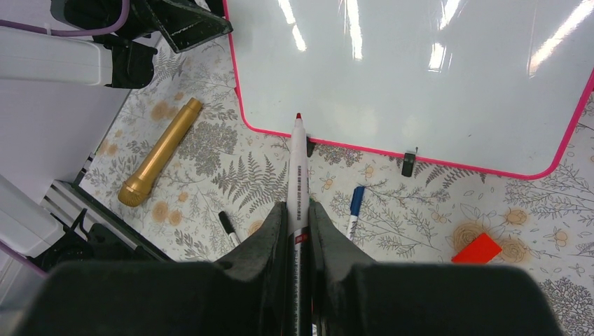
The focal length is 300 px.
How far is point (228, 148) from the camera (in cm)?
53.9
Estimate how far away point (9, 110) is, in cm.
59.6
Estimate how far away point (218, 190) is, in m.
0.521
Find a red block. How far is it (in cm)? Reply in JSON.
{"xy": [483, 248], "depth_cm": 34.5}
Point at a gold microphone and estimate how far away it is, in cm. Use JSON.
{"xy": [134, 192], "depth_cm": 54.6}
